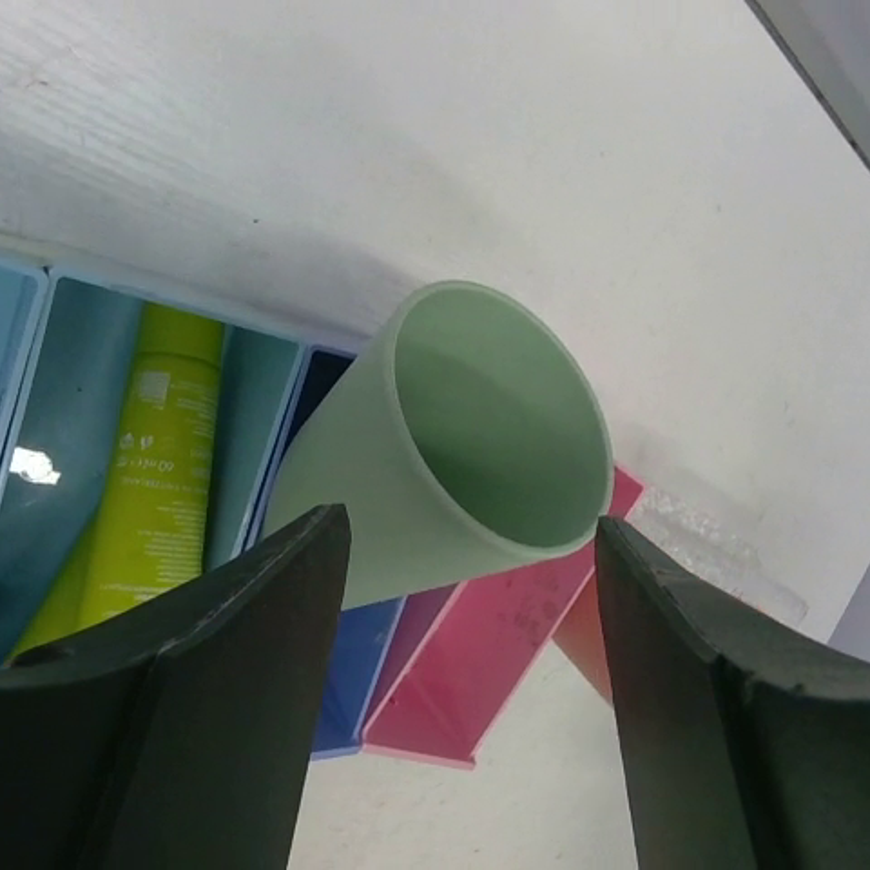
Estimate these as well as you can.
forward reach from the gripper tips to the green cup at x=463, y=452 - 8 centimetres
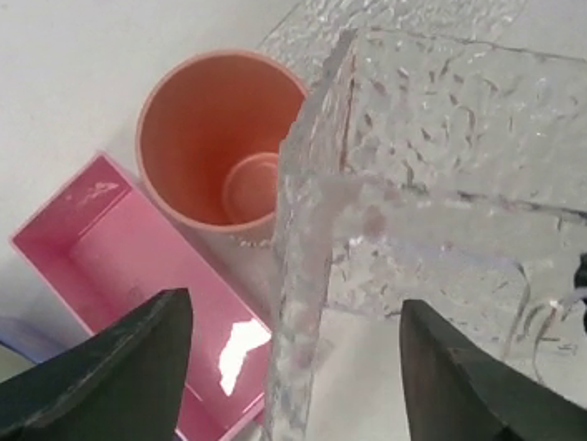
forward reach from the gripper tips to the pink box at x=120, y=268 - 17 centimetres
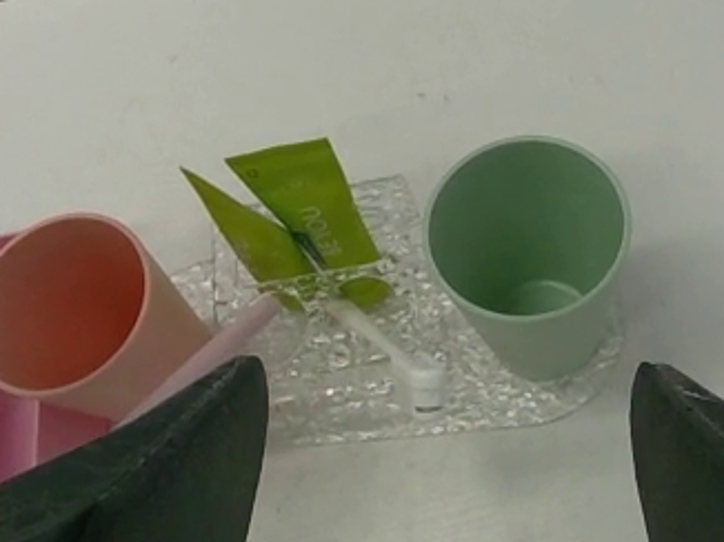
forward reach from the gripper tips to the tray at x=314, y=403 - 18 centimetres
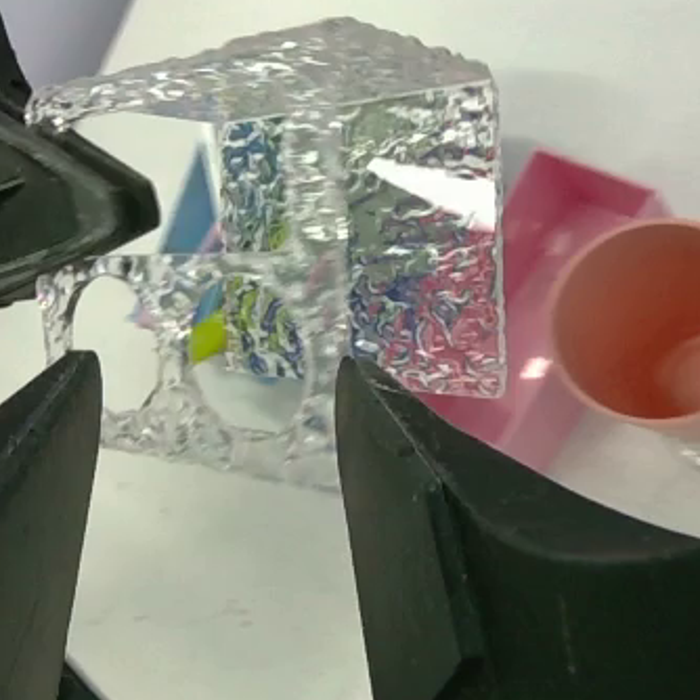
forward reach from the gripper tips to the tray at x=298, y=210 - 5 centimetres
